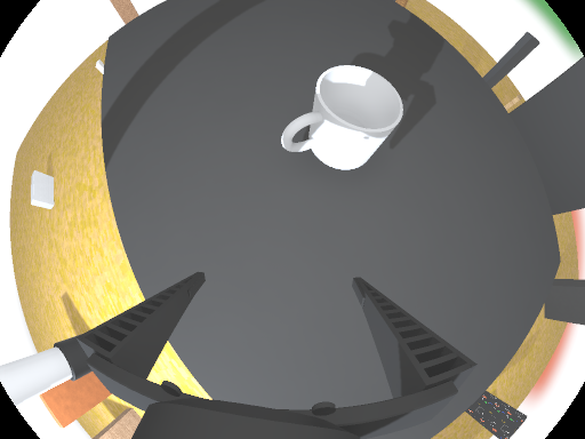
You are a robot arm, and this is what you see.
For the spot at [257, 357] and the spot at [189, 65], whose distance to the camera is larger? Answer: The spot at [189, 65]
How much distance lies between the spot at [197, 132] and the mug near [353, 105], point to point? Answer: 199 mm
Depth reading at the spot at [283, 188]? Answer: 226 mm
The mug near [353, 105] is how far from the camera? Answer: 214 mm
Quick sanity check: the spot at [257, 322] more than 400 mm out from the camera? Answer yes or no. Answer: No
